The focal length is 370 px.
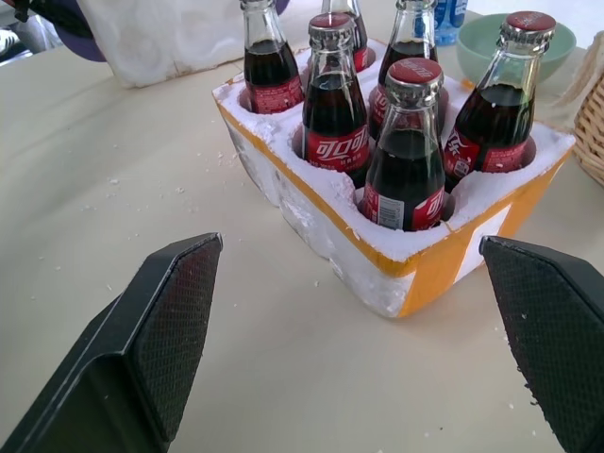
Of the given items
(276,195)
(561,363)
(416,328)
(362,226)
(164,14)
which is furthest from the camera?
(164,14)

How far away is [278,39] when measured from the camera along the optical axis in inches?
11.89

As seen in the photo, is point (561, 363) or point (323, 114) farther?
point (323, 114)

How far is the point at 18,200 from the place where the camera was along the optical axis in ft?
1.421

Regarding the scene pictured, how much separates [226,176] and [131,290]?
36.3 centimetres

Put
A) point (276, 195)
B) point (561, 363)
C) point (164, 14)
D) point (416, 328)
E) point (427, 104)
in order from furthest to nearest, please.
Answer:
1. point (164, 14)
2. point (276, 195)
3. point (416, 328)
4. point (427, 104)
5. point (561, 363)

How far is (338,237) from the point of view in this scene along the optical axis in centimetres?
26.3

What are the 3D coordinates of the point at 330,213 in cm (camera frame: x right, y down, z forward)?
(2.2, -0.8, 25.1)

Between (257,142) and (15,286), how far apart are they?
273 millimetres

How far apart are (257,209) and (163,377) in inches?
12.57

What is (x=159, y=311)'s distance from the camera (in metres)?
0.064

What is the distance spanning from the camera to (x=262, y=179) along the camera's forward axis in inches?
13.97

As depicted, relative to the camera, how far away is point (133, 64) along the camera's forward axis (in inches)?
21.43

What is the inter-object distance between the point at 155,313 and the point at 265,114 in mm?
287

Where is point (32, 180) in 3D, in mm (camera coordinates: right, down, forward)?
(-329, -57, 455)

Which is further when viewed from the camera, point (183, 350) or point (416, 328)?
point (416, 328)

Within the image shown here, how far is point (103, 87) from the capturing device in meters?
0.603

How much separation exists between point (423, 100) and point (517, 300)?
5.11 inches

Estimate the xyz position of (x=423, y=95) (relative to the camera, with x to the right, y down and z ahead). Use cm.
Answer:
(6.3, -6.5, 18.4)

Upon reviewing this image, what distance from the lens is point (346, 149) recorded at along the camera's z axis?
10.53 inches

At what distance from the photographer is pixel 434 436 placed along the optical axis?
0.237 metres

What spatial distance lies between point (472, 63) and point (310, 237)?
0.326 metres
